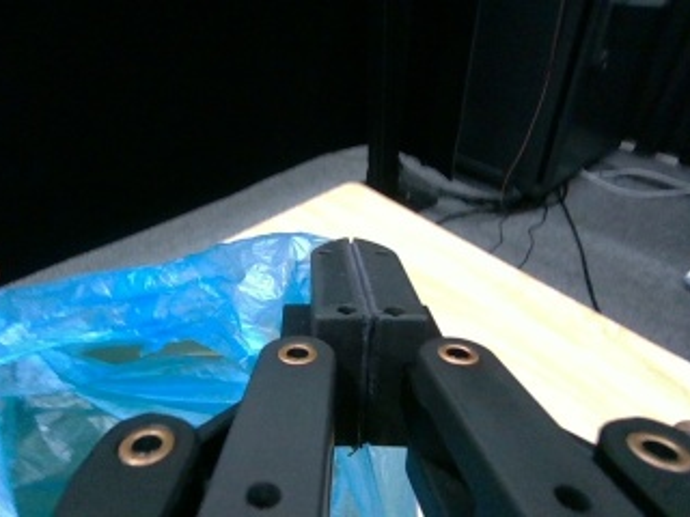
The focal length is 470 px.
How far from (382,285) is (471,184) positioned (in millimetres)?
1822

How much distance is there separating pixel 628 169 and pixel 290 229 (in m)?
1.817

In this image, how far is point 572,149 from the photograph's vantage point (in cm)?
175.8

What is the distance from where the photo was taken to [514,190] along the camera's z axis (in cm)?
176.1

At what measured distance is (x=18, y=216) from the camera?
3.383 ft

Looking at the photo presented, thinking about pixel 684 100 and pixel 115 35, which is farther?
pixel 684 100

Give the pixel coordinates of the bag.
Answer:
[149, 313]

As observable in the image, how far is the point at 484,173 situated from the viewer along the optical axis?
1.778 meters

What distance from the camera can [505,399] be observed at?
0.064 meters

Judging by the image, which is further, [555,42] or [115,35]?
[555,42]

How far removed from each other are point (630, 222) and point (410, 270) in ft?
4.726

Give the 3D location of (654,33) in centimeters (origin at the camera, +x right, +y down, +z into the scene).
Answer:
(111.5, -81.7, 179.3)

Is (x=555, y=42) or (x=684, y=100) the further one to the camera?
(x=684, y=100)

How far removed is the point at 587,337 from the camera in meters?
0.528

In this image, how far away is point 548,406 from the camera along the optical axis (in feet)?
1.513

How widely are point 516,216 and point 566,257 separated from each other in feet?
0.827

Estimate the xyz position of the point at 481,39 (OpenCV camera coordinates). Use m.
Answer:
(0.430, -0.694, 1.522)

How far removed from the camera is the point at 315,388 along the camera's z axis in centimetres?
6.5
